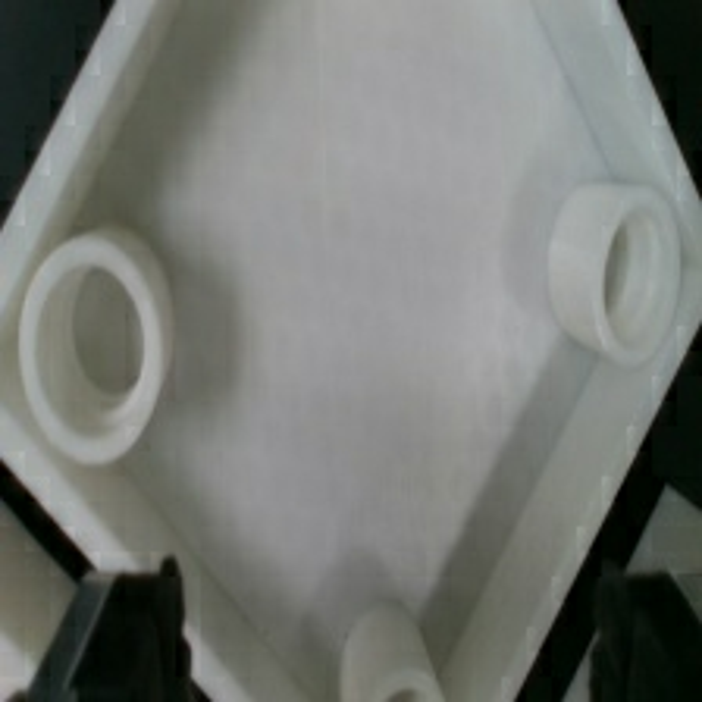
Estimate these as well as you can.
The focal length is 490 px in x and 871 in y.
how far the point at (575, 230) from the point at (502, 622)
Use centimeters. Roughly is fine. 8cm
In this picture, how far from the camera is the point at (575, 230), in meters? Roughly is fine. 0.16m
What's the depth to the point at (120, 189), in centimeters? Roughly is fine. 14cm
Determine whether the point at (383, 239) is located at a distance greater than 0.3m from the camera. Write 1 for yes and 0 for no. 0
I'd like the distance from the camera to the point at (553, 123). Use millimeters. 171mm
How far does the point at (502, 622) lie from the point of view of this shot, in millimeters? 169mm
